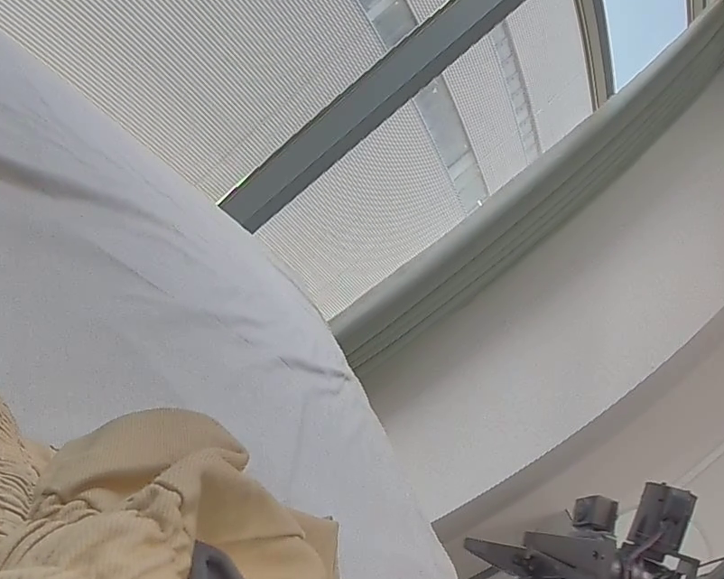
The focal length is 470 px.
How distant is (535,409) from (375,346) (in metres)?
0.74

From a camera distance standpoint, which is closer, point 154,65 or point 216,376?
point 216,376

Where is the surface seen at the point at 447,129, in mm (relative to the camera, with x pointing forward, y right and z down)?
(1760, 333, -574)

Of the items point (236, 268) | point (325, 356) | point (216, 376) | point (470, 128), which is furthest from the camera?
point (470, 128)

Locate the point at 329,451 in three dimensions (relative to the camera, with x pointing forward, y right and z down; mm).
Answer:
(824, -46, 285)

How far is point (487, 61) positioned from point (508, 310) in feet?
3.50

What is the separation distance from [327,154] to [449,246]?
2.397 feet

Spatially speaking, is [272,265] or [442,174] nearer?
[272,265]

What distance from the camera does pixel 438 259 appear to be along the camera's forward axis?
6.632 feet

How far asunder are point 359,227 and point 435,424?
93.6cm

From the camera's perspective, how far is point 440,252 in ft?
6.64

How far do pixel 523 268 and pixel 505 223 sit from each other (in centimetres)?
31.3

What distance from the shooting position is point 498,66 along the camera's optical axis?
66.65 inches

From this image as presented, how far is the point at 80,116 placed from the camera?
0.80m

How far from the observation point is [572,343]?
82.50 inches

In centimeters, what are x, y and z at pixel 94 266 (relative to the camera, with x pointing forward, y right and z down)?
(48.3, -30.6, -3.0)

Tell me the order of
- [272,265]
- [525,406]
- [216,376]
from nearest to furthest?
[216,376]
[272,265]
[525,406]

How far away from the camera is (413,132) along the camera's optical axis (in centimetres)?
168.3

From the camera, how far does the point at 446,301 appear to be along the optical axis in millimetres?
2189

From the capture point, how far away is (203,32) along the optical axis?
45.35 inches

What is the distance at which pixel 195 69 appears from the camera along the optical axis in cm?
120.8

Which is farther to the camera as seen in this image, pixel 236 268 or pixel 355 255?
pixel 355 255

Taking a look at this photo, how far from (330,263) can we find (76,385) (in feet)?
5.23
